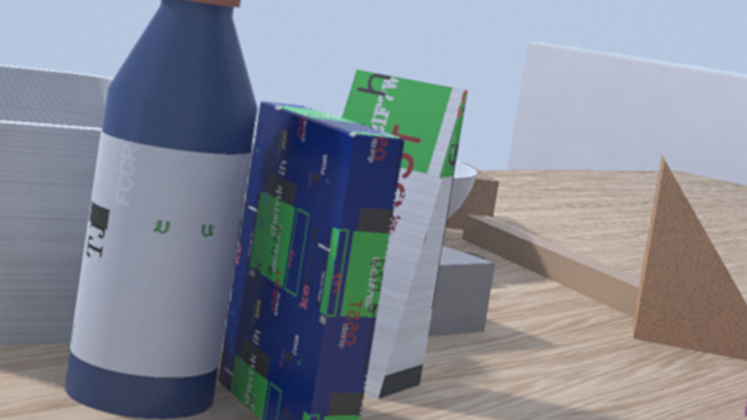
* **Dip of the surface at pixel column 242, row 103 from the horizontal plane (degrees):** 66°
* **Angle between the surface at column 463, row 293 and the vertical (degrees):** 0°
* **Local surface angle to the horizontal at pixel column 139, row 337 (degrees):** 90°
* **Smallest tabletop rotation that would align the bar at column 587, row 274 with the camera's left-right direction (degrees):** 65°
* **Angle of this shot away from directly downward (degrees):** 81°
